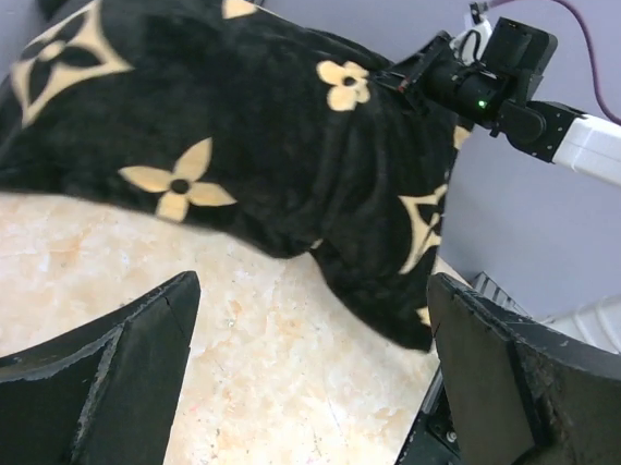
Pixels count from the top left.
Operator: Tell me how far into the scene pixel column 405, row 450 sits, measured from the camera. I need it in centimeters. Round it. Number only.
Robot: 54
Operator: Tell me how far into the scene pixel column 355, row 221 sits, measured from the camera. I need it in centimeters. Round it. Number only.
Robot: 58
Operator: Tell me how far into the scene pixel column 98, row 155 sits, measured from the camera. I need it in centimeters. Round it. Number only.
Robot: 50
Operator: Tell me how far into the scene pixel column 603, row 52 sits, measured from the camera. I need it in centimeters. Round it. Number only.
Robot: 63
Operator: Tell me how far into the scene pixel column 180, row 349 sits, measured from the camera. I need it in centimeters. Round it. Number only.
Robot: 13
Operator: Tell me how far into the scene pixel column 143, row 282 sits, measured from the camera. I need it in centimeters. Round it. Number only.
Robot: 50
